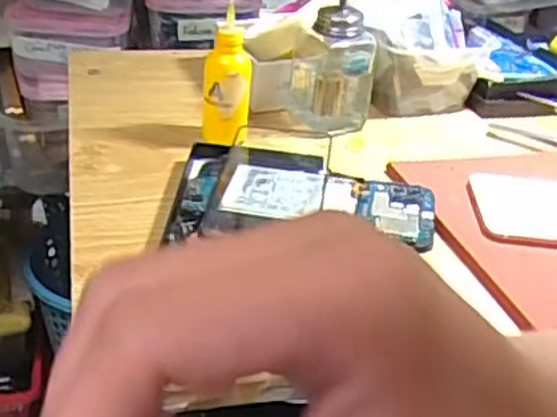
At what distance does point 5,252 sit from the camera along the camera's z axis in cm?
108.7

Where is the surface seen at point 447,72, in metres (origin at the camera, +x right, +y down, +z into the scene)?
(0.146, -0.118, 0.646)

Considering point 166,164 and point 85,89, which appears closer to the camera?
point 166,164

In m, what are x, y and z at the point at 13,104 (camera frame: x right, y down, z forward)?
(-0.301, -0.119, 0.834)

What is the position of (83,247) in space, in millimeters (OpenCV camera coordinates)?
(-121, 24, 458)

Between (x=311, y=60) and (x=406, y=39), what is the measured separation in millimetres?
87

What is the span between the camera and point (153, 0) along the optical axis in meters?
0.82

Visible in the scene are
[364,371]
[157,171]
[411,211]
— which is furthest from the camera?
[157,171]

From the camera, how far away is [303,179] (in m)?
0.51

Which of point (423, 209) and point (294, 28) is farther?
point (294, 28)

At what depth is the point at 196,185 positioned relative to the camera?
0.51 m

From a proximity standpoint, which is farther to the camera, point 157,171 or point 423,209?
point 157,171

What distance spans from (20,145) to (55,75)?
8.8 cm

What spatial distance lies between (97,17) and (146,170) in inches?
11.84

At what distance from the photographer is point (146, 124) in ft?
2.02

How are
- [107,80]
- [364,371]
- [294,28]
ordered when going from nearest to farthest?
[364,371] → [294,28] → [107,80]

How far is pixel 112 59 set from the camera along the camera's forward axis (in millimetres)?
717

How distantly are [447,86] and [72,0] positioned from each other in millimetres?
417

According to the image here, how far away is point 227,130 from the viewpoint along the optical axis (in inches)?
22.73

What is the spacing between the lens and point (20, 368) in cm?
104.0

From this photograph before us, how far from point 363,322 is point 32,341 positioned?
3.155ft

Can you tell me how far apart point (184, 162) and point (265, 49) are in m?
0.14

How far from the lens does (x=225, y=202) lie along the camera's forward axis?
478 millimetres
